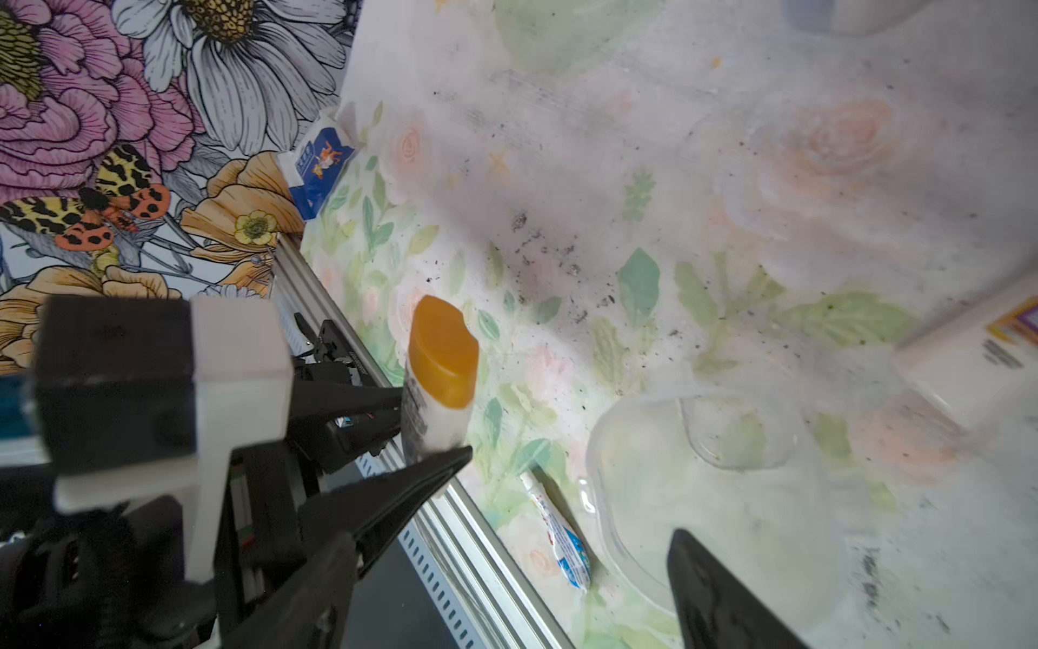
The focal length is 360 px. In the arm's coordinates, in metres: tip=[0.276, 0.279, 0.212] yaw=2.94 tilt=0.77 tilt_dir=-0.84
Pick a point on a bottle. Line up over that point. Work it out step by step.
Bottle: pixel (441, 348)
Spot straight below the gripper: (689, 407)
Gap right in the picture ≈ -0.057 m
Gap up in the picture ≈ 0.044 m
Picture right, in the arm's axes = (cos(yaw), sin(yaw)) = (cos(2.94), sin(2.94)) = (-0.980, 0.200)
Picture up, in the arm's axes = (-sin(yaw), cos(yaw)) = (-0.200, -0.980)
Move = gap right * picture right + gap up * picture up = -0.057 * (-0.980, 0.200) + 0.044 * (-0.200, -0.980) = (0.047, -0.055) m
Goal = tip + move = (0.276, 0.279) + (0.047, -0.055) = (0.323, 0.224) m
Length of the move = sqrt(0.047^2 + (-0.055)^2) = 0.072 m
Lined up already (within 0.02 m)? 0.072 >= 0.02, so no
